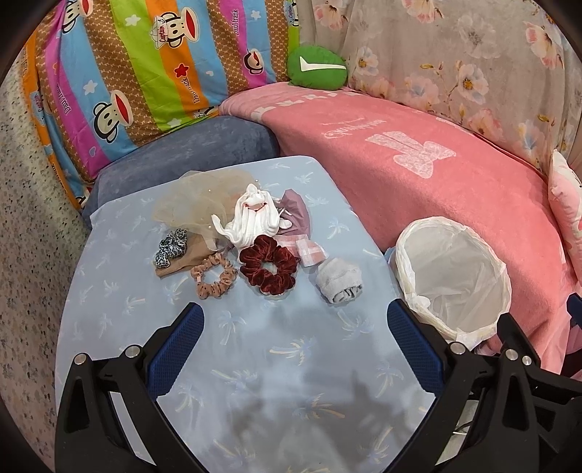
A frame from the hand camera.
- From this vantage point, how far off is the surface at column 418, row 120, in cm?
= 70.9
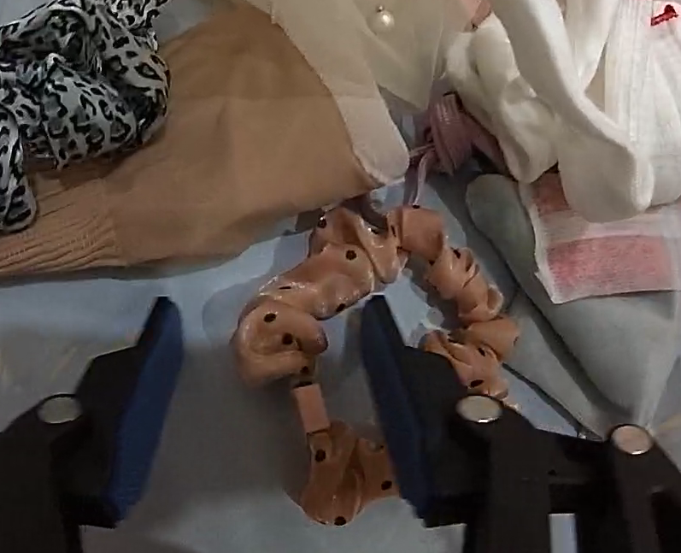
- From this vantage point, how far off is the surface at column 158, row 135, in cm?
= 12.1
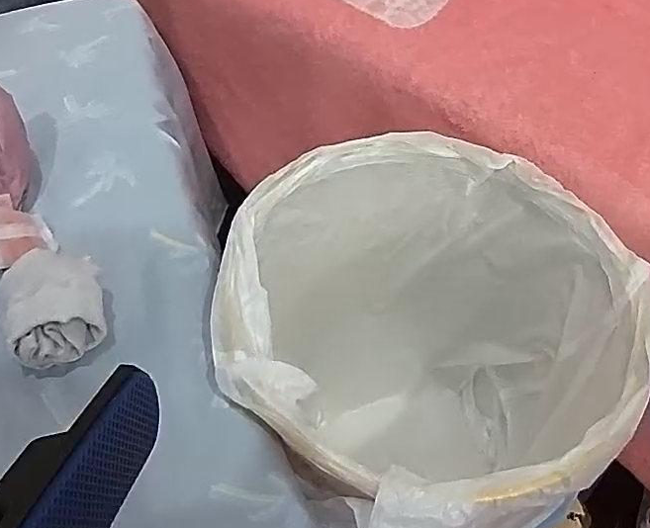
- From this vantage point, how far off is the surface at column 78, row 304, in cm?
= 28.9
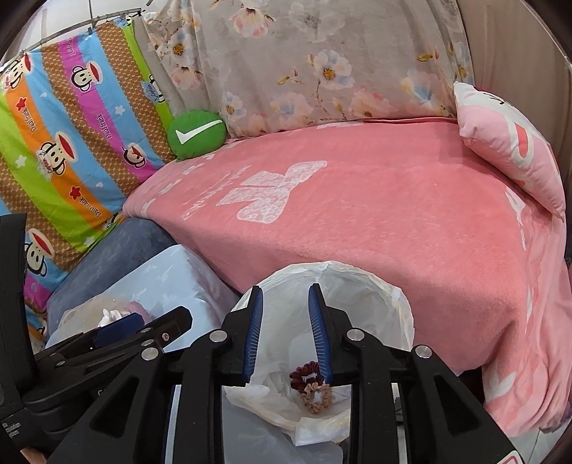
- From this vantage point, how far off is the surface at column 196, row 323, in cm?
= 34.0
